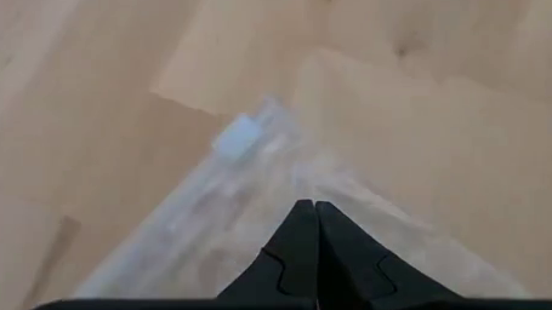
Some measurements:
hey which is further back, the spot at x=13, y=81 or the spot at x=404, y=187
The spot at x=13, y=81
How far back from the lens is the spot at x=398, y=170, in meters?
0.12 metres
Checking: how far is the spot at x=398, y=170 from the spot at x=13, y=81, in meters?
0.14 metres
